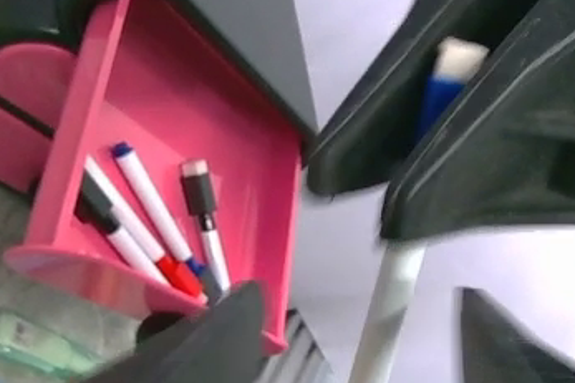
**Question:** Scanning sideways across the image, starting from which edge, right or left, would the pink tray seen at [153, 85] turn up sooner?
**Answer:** left

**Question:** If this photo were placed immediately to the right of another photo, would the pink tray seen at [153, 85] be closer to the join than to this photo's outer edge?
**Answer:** yes

